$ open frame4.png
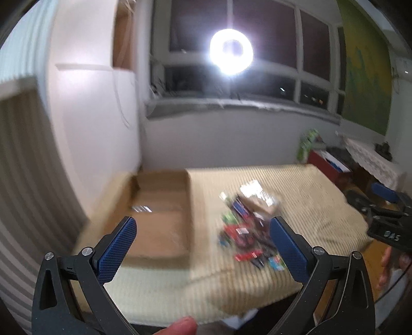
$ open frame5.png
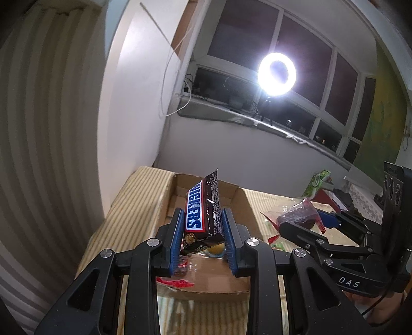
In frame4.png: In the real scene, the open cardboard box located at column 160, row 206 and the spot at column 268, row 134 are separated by 34 inches, point to point.
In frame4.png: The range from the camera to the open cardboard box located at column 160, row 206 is 15 inches.
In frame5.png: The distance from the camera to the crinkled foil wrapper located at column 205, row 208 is 4 inches.
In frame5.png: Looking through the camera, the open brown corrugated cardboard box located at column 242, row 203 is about 14 inches away.
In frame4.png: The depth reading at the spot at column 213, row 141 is 37 inches.
